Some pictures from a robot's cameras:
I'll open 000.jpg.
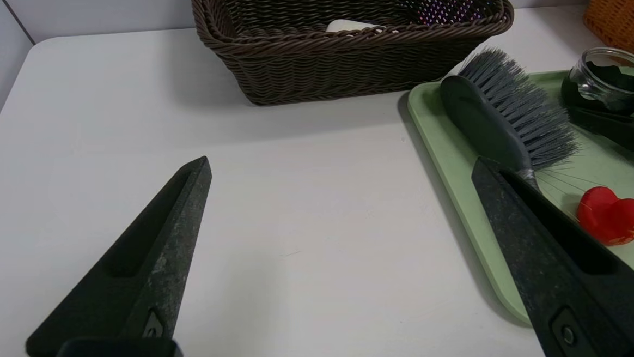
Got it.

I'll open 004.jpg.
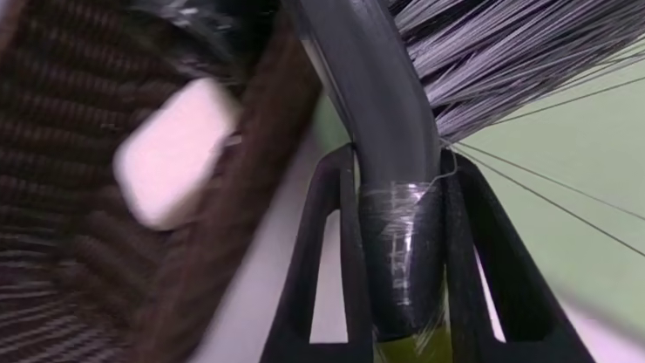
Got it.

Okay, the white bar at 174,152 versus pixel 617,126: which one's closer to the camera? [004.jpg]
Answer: It's pixel 617,126.
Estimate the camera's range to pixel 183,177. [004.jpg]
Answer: Its depth is about 34 centimeters.
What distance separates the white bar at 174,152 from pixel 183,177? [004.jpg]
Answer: Best guess: 2 centimeters.
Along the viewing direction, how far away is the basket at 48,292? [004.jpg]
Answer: Maybe 39 centimeters.
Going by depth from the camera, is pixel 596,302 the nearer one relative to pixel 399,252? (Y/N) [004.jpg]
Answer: N
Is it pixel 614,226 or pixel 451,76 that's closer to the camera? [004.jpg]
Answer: Pixel 451,76 is closer to the camera.
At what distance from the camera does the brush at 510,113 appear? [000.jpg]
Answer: 32 centimeters.
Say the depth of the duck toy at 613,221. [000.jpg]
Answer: The depth is 29 centimeters.
